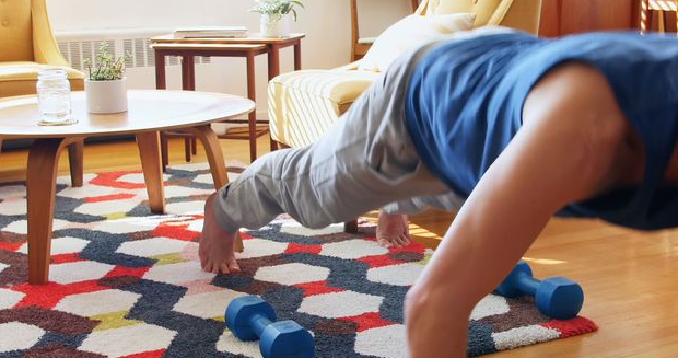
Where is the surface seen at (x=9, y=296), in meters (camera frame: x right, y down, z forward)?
(-0.79, 0.28, 2.33)

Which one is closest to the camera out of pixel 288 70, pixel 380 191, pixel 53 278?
pixel 380 191

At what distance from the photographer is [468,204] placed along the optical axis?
3.54 feet

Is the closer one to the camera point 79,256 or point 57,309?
point 57,309

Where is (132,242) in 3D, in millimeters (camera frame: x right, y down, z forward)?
(-598, 185, 2793)

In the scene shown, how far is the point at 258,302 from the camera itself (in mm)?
2017

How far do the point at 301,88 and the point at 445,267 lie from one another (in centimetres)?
199

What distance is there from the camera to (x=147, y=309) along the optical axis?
2.21m

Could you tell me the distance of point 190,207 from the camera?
3212 mm

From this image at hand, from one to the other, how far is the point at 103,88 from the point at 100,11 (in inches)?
78.4

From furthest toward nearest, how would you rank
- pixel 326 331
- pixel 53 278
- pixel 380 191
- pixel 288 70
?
pixel 288 70 > pixel 53 278 > pixel 326 331 > pixel 380 191

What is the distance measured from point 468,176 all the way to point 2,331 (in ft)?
4.01

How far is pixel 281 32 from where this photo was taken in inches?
159

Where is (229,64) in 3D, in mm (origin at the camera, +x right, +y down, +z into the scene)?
(-552, -579, 4841)

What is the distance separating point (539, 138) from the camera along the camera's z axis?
40.7 inches

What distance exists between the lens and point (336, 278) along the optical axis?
2415mm

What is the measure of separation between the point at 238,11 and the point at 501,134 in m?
3.75

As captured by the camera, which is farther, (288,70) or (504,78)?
(288,70)

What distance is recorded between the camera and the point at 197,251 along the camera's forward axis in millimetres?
2672

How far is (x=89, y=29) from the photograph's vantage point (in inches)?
178

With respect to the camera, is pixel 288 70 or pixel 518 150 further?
pixel 288 70

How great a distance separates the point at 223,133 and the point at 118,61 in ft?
5.96

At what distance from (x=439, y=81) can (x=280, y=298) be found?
3.33 feet
